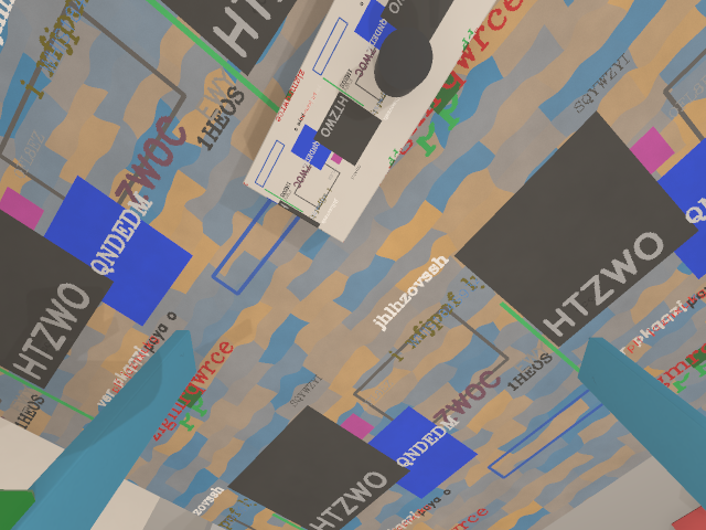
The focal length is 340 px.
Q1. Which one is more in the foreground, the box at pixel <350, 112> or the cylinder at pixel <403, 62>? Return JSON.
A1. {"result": "cylinder"}

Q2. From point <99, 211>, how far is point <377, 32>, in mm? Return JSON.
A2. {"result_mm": 263}

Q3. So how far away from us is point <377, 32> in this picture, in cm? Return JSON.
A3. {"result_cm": 20.5}

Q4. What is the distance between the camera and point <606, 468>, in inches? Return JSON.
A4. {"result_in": 15.6}

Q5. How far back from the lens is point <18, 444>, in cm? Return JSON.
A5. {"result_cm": 103.1}

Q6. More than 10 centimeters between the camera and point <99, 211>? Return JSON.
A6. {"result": true}

